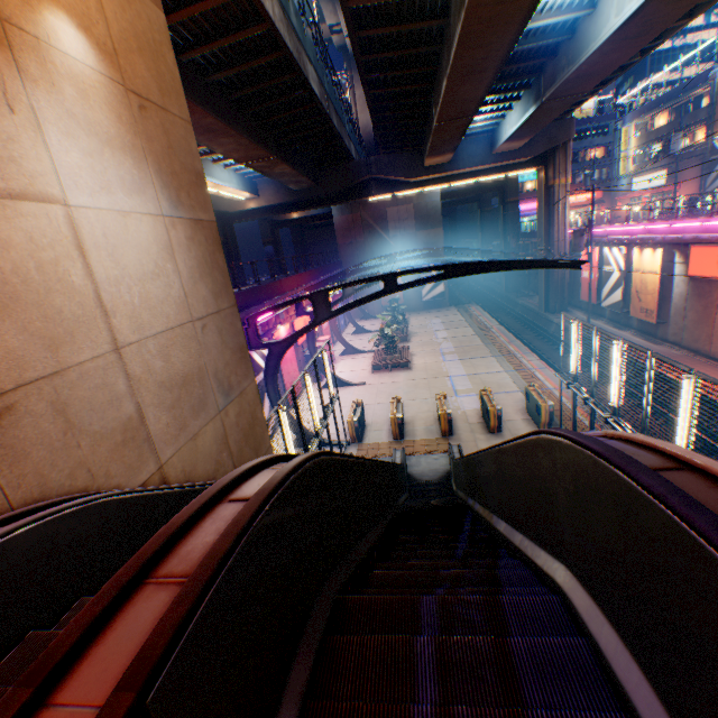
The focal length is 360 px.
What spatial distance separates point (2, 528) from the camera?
2.36 metres

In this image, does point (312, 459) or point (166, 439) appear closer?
point (312, 459)

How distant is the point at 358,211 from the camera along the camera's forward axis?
41094mm

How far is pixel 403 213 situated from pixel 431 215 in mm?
3151

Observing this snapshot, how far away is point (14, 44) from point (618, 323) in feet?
105

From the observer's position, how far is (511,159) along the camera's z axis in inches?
1141

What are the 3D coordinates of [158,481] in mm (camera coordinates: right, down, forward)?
(-2427, 1489, 4352)

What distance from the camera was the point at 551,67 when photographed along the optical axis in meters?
17.0

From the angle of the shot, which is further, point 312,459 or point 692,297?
point 692,297

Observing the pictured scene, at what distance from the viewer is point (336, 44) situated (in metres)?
38.8

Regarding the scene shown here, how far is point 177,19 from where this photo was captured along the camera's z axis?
10320 mm

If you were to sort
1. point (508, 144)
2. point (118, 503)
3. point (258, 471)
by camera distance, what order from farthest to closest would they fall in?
point (508, 144) → point (118, 503) → point (258, 471)

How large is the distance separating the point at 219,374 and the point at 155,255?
6.74ft

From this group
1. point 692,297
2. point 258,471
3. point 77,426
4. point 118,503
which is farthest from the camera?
point 692,297

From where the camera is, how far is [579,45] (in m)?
14.3

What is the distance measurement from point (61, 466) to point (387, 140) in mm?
30372

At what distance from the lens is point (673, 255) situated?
20.1 metres

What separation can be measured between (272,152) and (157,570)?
75.6ft

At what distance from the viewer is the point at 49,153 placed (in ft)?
11.2

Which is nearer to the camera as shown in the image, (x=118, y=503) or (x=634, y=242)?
(x=118, y=503)

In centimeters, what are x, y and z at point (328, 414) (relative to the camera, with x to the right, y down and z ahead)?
(-115, 206, 1334)

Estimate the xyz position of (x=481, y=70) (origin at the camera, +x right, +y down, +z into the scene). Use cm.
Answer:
(463, -1089, 1353)

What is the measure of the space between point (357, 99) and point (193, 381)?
157ft
